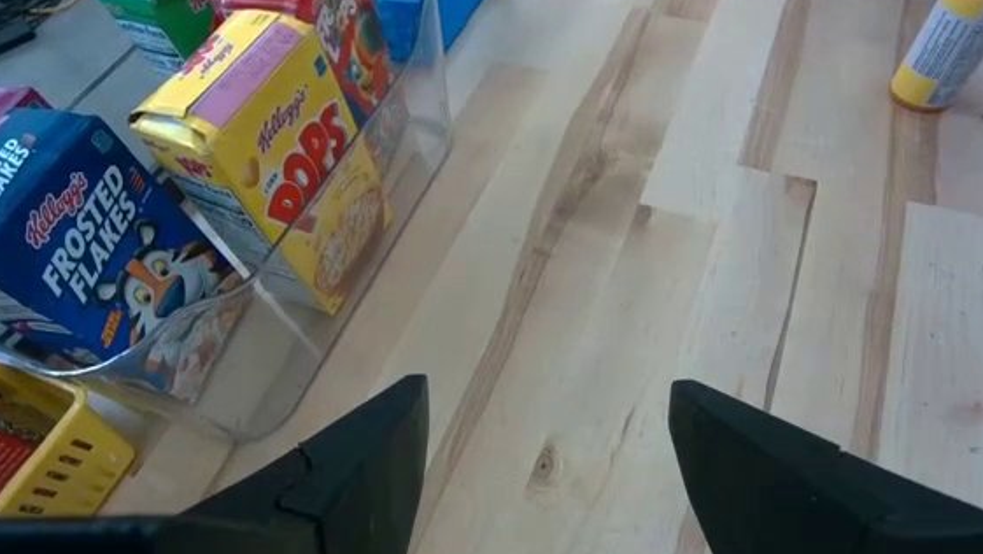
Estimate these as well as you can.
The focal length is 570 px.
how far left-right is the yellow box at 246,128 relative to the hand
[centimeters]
left: 10.5 cm
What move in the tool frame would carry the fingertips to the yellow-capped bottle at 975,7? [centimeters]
right: 22.6 cm, up: 9.8 cm, forward: 21.8 cm
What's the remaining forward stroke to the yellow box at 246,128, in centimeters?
approx. 12.3 cm
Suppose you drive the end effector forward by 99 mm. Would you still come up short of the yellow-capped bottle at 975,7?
yes
